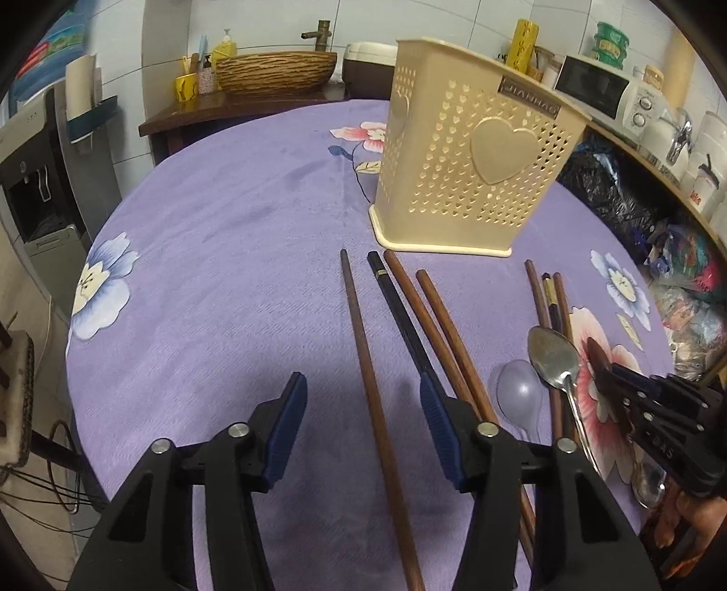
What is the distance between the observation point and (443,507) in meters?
0.106

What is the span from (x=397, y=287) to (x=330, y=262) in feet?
0.161

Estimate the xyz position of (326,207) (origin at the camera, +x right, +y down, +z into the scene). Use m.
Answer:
(-0.033, -0.085, 0.232)

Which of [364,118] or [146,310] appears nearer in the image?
[146,310]

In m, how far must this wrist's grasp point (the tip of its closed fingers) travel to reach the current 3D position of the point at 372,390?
0.012

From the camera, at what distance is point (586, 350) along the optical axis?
182 mm

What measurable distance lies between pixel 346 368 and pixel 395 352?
0.097ft

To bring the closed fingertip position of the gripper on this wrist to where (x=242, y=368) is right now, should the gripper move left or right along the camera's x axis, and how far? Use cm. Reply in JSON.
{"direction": "left", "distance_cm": 6.4}

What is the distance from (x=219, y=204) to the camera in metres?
0.217

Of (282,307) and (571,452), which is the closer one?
(571,452)

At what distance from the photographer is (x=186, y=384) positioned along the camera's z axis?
0.122 meters

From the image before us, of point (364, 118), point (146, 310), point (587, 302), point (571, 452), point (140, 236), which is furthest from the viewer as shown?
point (364, 118)

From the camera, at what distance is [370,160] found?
31.1 cm

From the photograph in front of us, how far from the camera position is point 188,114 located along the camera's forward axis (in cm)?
50.0

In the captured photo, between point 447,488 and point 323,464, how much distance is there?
0.062m

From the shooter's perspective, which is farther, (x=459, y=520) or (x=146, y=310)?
(x=146, y=310)

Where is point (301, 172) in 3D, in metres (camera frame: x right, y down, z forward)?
(-0.067, -0.141, 0.267)

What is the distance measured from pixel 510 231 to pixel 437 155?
0.349 feet

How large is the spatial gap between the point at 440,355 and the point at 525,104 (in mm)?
167

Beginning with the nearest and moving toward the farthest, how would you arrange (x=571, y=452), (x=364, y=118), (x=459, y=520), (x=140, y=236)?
(x=571, y=452)
(x=459, y=520)
(x=140, y=236)
(x=364, y=118)

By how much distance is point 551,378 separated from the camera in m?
0.151

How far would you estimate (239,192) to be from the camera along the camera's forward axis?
9.17 inches

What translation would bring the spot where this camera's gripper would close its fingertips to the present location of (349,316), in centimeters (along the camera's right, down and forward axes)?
(-0.9, -2.8, 3.6)

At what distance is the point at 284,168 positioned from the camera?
0.270 metres

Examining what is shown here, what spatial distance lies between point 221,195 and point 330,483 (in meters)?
0.251

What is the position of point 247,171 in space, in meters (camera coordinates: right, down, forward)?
(-0.128, -0.147, 0.261)

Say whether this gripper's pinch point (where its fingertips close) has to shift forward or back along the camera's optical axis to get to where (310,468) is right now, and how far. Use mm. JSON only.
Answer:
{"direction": "back", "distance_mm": 19}
